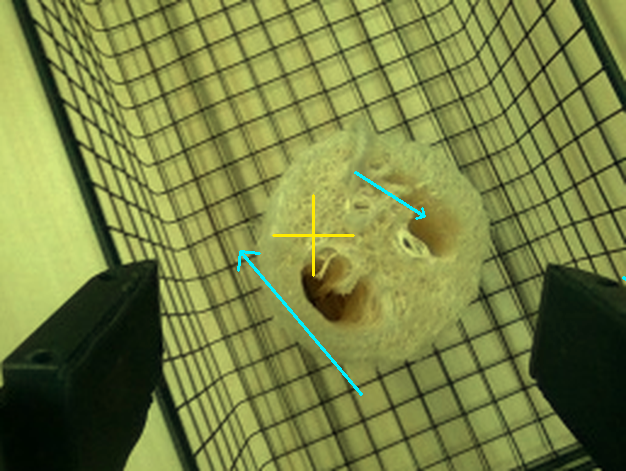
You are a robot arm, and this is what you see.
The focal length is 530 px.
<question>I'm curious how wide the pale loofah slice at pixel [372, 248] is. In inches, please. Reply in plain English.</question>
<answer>Close to 2.4 in.</answer>
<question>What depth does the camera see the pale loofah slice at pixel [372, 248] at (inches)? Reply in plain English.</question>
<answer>About 5.4 in.</answer>
